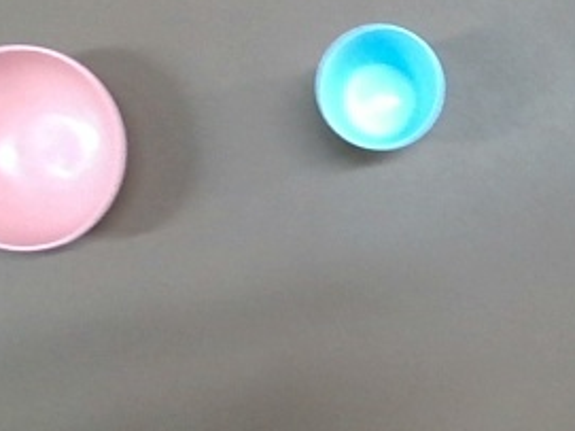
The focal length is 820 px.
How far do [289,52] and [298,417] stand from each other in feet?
0.86

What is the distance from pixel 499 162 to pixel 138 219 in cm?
26.2

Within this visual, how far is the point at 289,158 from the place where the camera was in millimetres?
591

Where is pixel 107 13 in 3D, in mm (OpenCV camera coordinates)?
(-127, -143, 601)

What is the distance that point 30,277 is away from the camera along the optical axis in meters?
0.61

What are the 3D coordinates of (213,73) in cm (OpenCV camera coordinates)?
(-5.1, -10.1, 59.5)

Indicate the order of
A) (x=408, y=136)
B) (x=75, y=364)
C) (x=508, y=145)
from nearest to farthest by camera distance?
(x=408, y=136), (x=508, y=145), (x=75, y=364)

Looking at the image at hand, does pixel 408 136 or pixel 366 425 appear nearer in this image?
pixel 408 136

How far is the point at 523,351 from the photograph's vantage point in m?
0.58

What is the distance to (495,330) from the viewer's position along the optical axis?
579mm

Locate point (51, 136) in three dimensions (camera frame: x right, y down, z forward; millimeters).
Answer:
(-164, -55, 598)

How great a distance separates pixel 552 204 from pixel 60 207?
348 millimetres

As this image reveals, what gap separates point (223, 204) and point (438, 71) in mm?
181

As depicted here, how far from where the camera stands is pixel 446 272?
582 mm

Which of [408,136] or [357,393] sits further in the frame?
[357,393]

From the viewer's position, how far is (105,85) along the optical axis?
605 mm

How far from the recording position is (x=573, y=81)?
56.8cm

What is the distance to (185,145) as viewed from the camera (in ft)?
1.97

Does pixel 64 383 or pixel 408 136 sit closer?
pixel 408 136

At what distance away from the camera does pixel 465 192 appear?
1.898 ft

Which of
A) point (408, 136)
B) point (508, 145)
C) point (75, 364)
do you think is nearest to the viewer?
point (408, 136)

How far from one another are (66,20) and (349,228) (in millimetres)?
250

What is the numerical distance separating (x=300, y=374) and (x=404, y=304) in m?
0.09
